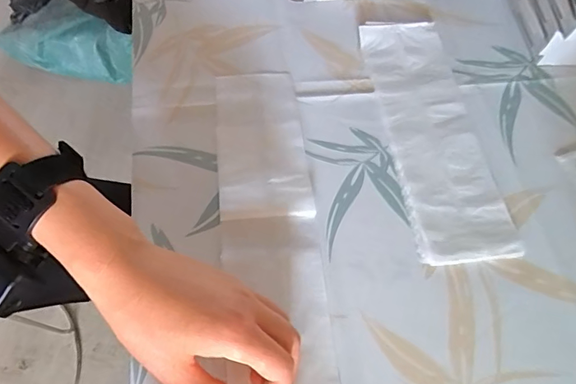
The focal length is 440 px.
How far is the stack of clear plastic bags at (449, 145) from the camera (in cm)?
41.0
